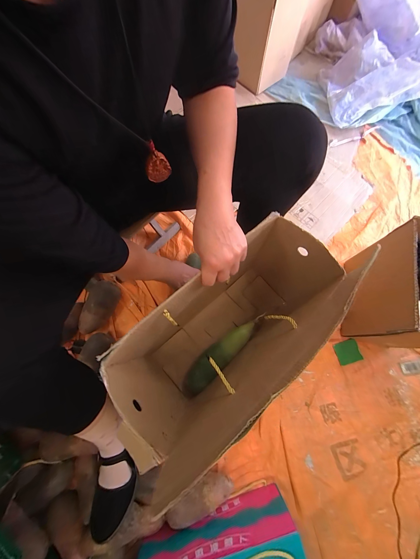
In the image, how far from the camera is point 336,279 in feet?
1.04

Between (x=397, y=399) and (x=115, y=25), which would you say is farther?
(x=397, y=399)

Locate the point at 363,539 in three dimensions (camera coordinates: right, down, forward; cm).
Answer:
(37.3, 63.4, 50.3)

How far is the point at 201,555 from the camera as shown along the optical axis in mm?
406

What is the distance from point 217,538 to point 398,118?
5.165 feet

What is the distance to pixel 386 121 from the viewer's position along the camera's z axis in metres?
0.93

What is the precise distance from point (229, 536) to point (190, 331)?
1.365ft

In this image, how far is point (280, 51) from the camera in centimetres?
87.0

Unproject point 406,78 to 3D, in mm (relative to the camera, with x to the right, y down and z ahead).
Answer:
(769, -789, 810)

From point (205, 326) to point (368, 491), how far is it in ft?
1.98

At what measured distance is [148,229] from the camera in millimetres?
720

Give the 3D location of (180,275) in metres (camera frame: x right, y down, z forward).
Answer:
(-0.076, -0.009, 0.536)

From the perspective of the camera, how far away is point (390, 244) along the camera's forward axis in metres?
0.51

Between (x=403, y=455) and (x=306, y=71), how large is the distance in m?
1.62

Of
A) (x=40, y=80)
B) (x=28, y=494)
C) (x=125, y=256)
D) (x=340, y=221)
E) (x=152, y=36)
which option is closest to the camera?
(x=40, y=80)

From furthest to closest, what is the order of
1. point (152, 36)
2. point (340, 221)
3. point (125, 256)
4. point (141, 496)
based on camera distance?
point (340, 221) > point (141, 496) > point (125, 256) > point (152, 36)

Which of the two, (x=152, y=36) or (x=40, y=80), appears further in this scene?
(x=152, y=36)

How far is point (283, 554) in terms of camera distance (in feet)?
1.28

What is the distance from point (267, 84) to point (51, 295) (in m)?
1.19

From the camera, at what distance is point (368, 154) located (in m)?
0.86

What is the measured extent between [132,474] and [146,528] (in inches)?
5.02

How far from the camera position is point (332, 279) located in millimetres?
327

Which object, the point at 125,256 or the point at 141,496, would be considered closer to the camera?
the point at 125,256
